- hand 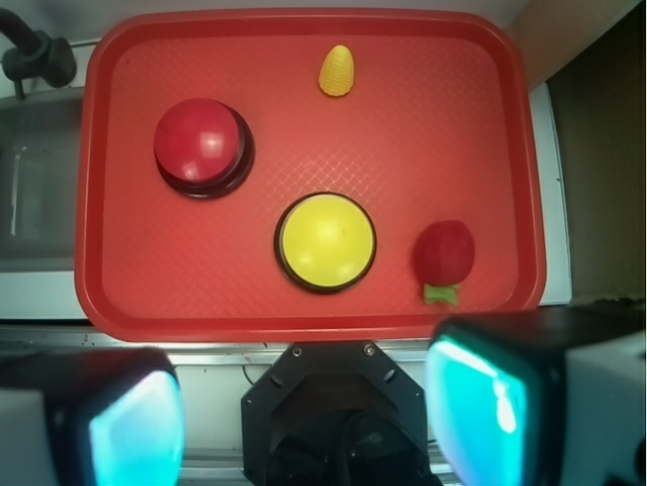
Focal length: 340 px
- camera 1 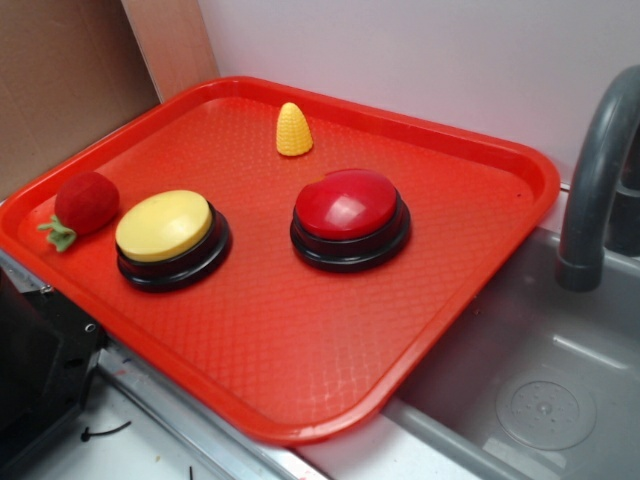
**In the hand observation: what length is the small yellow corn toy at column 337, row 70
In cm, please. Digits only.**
4.2

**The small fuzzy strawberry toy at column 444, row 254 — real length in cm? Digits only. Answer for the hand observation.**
7.1

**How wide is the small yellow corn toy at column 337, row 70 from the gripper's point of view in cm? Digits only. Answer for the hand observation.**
2.9

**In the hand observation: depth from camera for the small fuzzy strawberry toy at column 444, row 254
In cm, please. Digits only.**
26.3

